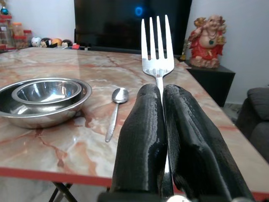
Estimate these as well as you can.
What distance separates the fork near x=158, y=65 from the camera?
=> 12.4 centimeters
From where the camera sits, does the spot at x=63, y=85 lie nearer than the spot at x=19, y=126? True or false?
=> false
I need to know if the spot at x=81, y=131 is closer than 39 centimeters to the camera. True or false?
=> true
